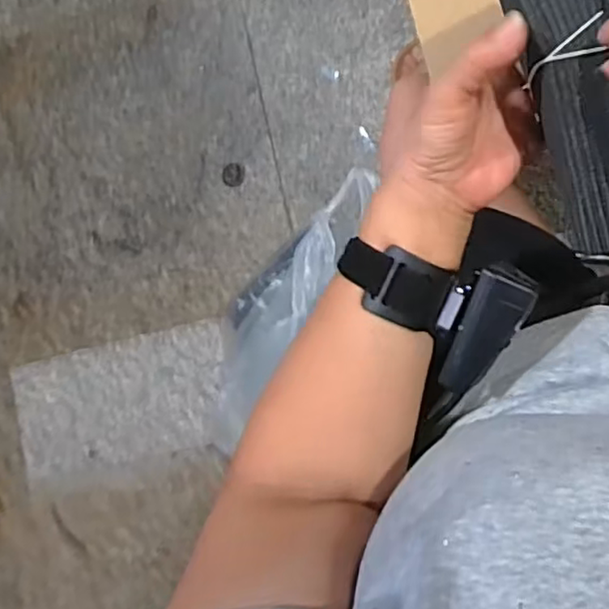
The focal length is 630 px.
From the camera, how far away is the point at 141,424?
1.35 meters

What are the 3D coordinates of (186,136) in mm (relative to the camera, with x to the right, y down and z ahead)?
(-208, -317, 1213)

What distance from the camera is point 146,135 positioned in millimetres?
1244

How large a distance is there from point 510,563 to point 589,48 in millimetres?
218

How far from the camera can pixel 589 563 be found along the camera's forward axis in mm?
209

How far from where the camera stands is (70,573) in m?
1.51

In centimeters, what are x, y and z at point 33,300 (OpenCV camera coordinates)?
(-48.3, -4.0, 140.8)

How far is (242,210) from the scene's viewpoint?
1201 mm

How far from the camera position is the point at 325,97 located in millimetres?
1098

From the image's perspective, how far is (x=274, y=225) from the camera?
117.7cm

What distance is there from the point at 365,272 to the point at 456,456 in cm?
10.9

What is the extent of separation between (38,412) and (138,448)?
23.1cm

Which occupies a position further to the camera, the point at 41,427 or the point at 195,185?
the point at 41,427

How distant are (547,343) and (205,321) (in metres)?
0.95

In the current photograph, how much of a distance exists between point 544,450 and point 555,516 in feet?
0.09

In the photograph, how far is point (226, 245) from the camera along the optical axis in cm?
122.4

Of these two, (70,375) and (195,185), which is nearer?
(195,185)

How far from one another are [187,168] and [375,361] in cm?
95.8

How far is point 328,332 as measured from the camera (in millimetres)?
347

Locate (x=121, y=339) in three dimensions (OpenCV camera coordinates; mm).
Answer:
(-315, 38, 1360)
